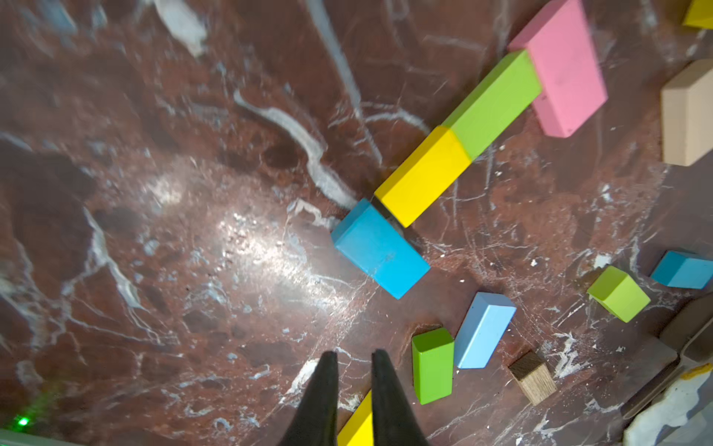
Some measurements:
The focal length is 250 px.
- Find the distance between the spot at <387, 269> and the camera. (Unit: mm) A rough figure will do. Leave out the unit.
= 150
- From where this photo was taken, how far away is the spot at <87, 158>? (Unit: mm) A rough figure will do. Leave out the unit.
= 108
- Estimate the distance from the camera to the spot at <78, 248>. (Unit: mm) A rough figure will do. Leave out the unit.
= 120
- Distance of the spot at <109, 36> from the lens? (Unit: mm) A rough figure will do. Leave out the unit.
= 96
- i need the depth for the spot at <161, 374>
(Unit: mm) A rough figure will do. Leave out the unit.
= 157
- For this image, determine the depth of the spot at <445, 262>. (Unit: mm) A rough figure will do. Leave out the unit.
= 179
